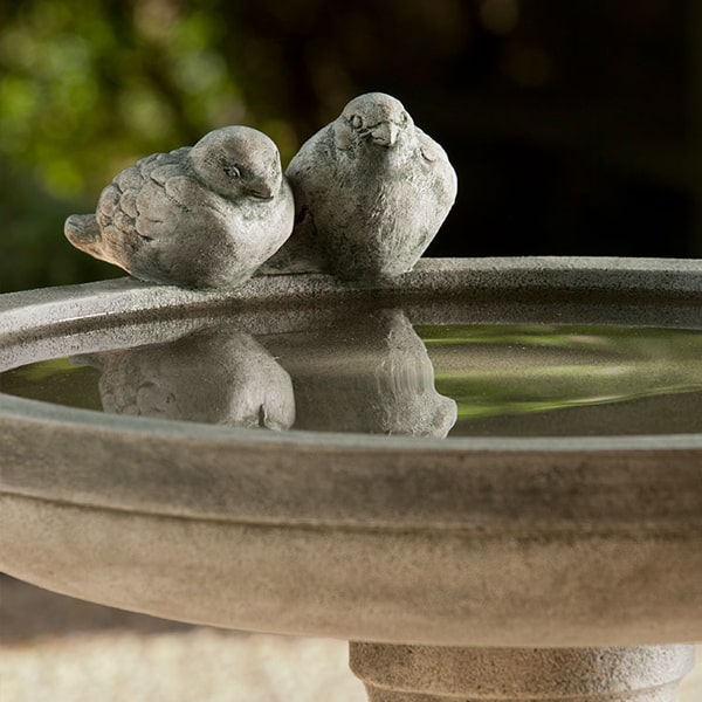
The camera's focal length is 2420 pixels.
Q: Let me know the depth of point (162, 406).
A: 110.7 cm.
Q: How far away does the stone bird statue at (192, 213) sit from the point where this was shot?
A: 124.9 cm.
Q: Point (89, 575) vs point (503, 366): is the first one farther from the camera? Reply YES or NO.
A: NO.
Q: Estimate how far from the lens point (87, 459) is.
A: 96.0 cm.
Q: How far from the stone bird statue at (192, 213) is point (503, 366)?
A: 18.3 cm.
Q: what is distance between point (89, 575) and point (87, 459)
A: 6.3 cm.
